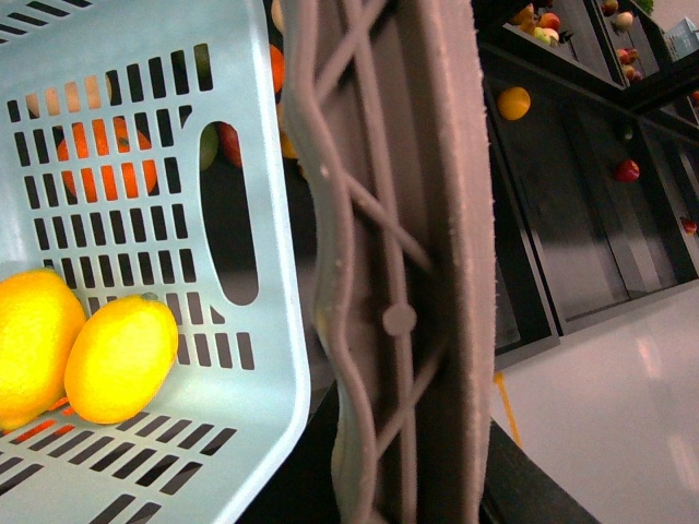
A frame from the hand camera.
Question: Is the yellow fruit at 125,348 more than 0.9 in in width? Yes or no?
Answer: Yes

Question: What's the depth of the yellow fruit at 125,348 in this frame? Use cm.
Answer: Roughly 24.7 cm

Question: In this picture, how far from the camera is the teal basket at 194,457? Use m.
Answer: Roughly 0.229 m

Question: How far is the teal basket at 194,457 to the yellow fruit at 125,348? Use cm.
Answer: Roughly 7.4 cm

